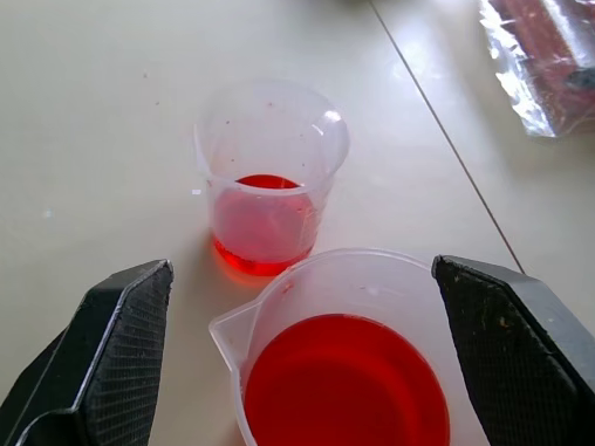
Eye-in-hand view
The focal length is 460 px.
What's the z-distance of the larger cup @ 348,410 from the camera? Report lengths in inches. 8.5
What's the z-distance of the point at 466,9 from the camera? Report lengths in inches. 18.5
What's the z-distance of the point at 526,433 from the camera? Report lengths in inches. 2.7
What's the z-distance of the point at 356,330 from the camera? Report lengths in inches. 8.2
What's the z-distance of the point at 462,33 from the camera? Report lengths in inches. 17.7
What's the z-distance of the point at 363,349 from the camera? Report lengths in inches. 8.4
